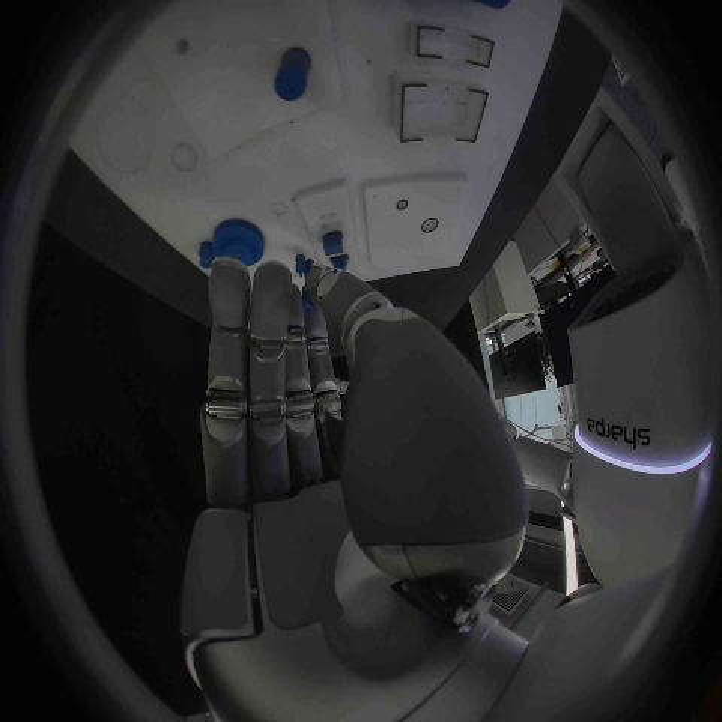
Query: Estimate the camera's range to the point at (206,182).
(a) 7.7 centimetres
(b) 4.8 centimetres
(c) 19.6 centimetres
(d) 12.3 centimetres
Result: d
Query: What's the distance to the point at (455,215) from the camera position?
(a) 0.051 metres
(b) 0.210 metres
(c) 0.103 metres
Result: b
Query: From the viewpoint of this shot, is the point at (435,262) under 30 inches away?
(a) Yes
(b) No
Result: a
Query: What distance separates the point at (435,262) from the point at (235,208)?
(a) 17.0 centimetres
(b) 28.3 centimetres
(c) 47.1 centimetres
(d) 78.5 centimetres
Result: b
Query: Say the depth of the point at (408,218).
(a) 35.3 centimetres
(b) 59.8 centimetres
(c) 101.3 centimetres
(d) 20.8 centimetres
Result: d
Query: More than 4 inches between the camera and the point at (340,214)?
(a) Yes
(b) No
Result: a
